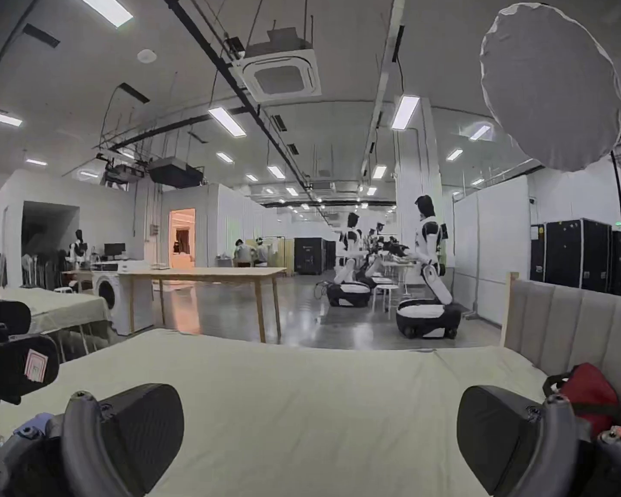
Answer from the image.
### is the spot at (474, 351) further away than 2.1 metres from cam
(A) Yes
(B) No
B

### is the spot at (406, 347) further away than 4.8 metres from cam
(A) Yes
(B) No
B

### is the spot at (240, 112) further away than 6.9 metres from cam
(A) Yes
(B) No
B

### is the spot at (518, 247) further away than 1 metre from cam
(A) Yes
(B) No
A

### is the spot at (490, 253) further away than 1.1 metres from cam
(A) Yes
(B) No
A

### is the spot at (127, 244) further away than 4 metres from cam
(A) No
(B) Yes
B

